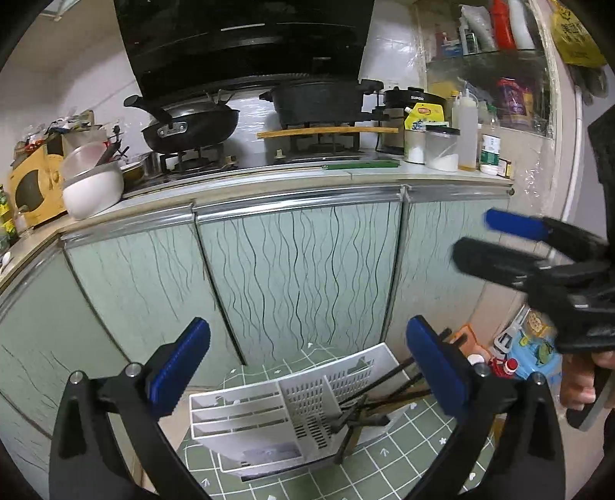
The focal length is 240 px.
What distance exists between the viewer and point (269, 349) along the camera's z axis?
25.91 inches

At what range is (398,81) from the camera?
839 mm

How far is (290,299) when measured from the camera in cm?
57.7

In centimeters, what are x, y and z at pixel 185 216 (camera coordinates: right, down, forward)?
(-25.1, -6.9, 43.8)

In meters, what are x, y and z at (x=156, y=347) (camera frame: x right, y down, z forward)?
(-0.478, 0.304, 0.593)

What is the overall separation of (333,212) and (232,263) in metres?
0.247

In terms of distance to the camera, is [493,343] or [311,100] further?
[493,343]

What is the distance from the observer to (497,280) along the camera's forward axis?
0.083m

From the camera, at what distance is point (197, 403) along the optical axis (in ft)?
0.649

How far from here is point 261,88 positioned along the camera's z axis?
0.802m

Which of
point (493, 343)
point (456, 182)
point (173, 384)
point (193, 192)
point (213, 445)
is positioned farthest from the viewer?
point (493, 343)

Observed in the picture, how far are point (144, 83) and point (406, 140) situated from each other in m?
0.987

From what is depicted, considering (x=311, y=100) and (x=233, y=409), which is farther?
(x=311, y=100)

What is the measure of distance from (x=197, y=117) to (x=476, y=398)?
0.693 m

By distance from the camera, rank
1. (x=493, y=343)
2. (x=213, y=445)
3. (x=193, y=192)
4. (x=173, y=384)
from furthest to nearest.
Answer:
(x=493, y=343) → (x=193, y=192) → (x=213, y=445) → (x=173, y=384)

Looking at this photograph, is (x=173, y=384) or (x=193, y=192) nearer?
(x=173, y=384)

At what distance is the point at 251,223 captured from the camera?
472 millimetres

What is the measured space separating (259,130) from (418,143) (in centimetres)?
64.2

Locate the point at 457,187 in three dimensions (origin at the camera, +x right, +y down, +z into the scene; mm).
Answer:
(373, -157, 491)

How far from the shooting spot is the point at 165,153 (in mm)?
591

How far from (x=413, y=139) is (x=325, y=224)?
1.251 feet

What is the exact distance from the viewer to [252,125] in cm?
87.7

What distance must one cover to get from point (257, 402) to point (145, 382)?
0.605ft
